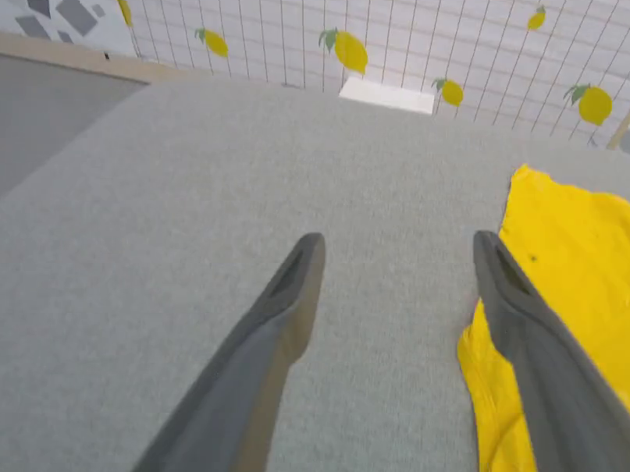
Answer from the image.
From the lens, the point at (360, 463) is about 0.200 metres away.
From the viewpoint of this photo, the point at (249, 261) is 0.278 metres away.
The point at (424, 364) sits 0.226 metres from the camera.
